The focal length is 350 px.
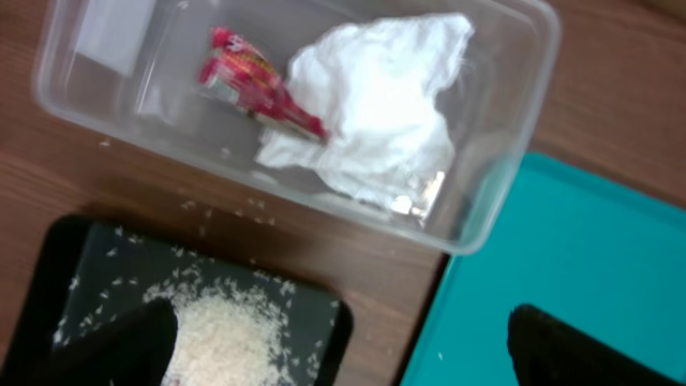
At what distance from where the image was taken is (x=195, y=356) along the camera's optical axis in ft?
1.10

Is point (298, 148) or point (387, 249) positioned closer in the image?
point (298, 148)

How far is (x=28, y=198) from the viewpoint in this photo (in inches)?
12.67

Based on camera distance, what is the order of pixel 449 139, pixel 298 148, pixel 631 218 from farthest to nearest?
1. pixel 631 218
2. pixel 449 139
3. pixel 298 148

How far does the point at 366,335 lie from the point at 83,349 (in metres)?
0.31

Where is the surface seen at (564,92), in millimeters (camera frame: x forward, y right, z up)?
(351, 223, 102)

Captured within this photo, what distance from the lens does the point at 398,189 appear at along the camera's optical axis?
325 millimetres

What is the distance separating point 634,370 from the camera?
6.0 centimetres

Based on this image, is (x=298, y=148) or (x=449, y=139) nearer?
(x=298, y=148)

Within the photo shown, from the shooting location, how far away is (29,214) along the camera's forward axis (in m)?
0.32

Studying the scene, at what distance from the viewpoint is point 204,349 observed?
33.5 centimetres

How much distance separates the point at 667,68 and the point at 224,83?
443mm

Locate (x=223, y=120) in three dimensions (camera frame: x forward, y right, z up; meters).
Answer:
(0.323, -0.113, 0.068)

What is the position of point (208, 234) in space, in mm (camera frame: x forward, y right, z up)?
(334, -131, -39)

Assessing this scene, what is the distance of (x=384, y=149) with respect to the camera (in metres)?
0.31

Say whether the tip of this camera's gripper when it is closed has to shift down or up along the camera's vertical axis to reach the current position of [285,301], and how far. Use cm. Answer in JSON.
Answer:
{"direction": "down", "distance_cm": 7.2}

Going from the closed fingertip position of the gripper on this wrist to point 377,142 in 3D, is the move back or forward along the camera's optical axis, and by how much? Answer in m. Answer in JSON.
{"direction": "forward", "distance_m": 0.209}

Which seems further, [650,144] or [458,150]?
[650,144]

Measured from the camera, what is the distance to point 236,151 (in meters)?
0.33

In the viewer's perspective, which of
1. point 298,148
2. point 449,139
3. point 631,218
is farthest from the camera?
point 631,218

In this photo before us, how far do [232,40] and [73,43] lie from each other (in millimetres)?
112

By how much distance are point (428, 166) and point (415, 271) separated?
0.348 ft

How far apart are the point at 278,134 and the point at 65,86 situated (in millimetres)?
152

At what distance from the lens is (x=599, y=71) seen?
352 millimetres

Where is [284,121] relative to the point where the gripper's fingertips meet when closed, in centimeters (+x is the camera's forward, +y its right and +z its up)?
(19.6, -5.0, 9.4)

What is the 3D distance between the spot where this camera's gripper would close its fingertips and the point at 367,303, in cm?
26.4

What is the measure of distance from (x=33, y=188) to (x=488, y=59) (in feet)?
1.44
